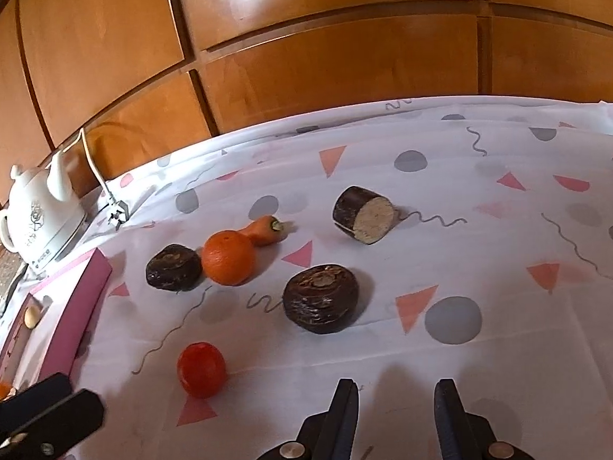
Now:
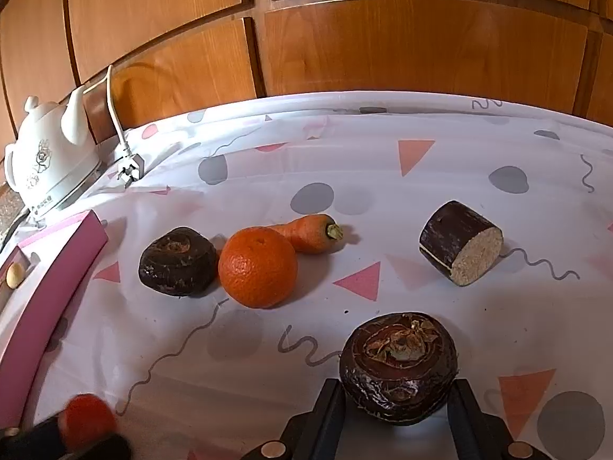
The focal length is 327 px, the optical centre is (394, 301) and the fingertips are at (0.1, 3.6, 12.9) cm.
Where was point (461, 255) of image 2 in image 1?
[358, 220]
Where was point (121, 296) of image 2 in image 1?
[131, 303]
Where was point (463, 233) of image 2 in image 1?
[358, 206]
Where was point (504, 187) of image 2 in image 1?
[406, 168]
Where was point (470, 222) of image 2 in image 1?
[364, 197]
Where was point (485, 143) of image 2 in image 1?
[390, 137]
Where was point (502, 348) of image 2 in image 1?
[398, 279]
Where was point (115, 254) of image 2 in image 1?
[121, 277]
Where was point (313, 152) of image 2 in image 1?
[260, 173]
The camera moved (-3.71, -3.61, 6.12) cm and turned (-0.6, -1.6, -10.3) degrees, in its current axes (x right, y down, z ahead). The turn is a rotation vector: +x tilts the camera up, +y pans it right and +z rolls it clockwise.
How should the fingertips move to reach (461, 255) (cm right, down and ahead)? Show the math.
Same point in image 1: (358, 220)
Lens distortion: small
Without the rotation = (358, 220) rotated by (0.6, 1.6, 10.3) degrees = (382, 212)
Shift in x = 382 - 461 = -79 px
Pixels from centre = 382 - 394 = -12 px
Depth = (focal length * move right - pixels from centre * move ahead) / shift = (327 * (-3.71) - (-12) * 6.12) / (-79) = (-1213.17 - (-73.44)) / (-79) = -1139.73 / (-79) = 14.4 cm
Right of the camera = (x - centre x) * depth / focal length = (461 - 394) * 14.4 / 327 = 3.0 cm
Down from the camera = (y - centre y) * depth / focal length = (255 - 301) * 14.4 / 327 = -2.0 cm
From the fingertips = (right, down, depth) - fingertips = (3.0, -2.0, 14.4) - (0.1, 3.6, 12.9) = (2.9, -5.6, 1.5) cm
Would closing now pinch that exact spot? no
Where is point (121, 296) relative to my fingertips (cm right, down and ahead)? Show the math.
Same point in image 1: (131, 303)
Lens distortion: too large to triangulate
Estimated depth: about 15.2 cm
Right of the camera: about -17.2 cm
Down from the camera: about -0.3 cm
From the fingertips = (right, down, depth) - fingertips = (-17.2, -0.3, 15.2) - (0.1, 3.6, 12.9) = (-17.3, -3.9, 2.3) cm
Would closing now pinch that exact spot? no
